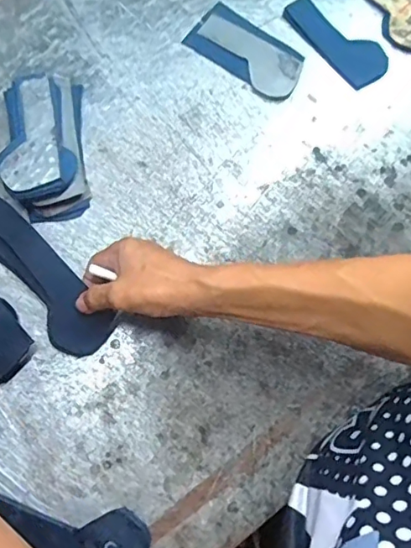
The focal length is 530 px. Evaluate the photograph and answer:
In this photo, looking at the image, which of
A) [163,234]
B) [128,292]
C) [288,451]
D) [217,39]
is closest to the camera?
[128,292]

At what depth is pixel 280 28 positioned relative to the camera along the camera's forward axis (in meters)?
0.610

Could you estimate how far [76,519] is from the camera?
46.8 centimetres

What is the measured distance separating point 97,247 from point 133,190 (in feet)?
0.237

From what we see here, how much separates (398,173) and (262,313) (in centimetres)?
26.3

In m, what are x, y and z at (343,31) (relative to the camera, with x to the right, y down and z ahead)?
(0.159, -0.279, 0.616)

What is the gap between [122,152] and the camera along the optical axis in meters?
0.569

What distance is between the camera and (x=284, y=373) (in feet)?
1.680

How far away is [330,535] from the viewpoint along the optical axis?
336mm

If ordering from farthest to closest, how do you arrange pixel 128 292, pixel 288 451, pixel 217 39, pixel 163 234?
pixel 217 39, pixel 163 234, pixel 288 451, pixel 128 292

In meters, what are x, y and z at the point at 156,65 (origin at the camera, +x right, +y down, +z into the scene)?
(-0.056, -0.235, 0.598)

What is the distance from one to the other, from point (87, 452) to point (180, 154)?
317 millimetres

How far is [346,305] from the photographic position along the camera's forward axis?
37.2 centimetres

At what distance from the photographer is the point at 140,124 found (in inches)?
22.69

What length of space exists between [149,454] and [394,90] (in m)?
0.465

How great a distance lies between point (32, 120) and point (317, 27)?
1.111 feet

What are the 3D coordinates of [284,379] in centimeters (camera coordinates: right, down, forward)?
(7.7, 10.2, 51.0)

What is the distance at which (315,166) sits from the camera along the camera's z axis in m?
0.570

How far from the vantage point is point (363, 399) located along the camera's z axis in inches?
19.90

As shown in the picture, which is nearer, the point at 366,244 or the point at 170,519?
the point at 170,519

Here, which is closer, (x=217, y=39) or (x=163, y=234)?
(x=163, y=234)

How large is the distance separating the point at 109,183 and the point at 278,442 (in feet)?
1.028
